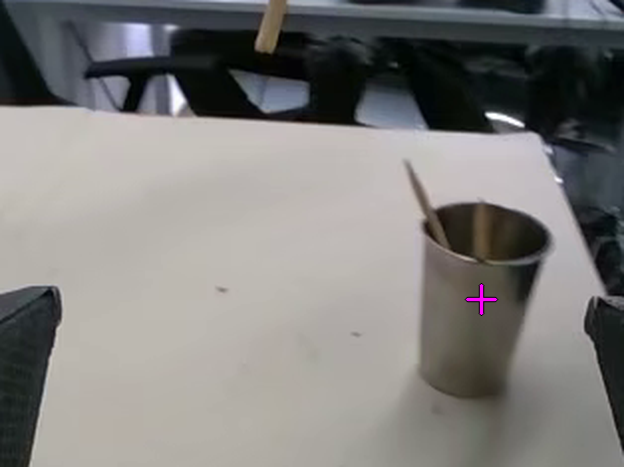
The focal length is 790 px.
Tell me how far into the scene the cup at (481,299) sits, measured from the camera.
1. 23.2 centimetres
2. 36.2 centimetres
2.
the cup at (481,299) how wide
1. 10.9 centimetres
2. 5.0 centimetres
2.
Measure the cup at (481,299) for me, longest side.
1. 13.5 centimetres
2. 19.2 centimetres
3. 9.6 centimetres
3.
